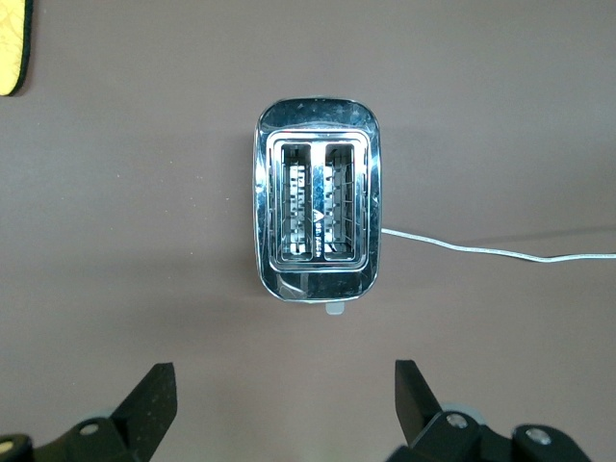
- the spot at pixel (532, 292) or the spot at pixel (306, 180) in front: The spot at pixel (306, 180).
- nearer of the spot at pixel (369, 184) and the spot at pixel (468, 402): The spot at pixel (369, 184).
- 3D distance between the spot at pixel (532, 292) and the spot at pixel (346, 161): 442 mm.
- farther object (the spot at pixel (346, 161) | the spot at pixel (332, 411)): The spot at pixel (332, 411).
